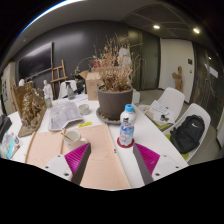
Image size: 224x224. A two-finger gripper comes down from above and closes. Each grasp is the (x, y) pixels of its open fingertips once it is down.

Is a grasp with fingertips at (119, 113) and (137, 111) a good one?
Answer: Yes

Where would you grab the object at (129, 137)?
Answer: [[120, 114], [140, 114]]

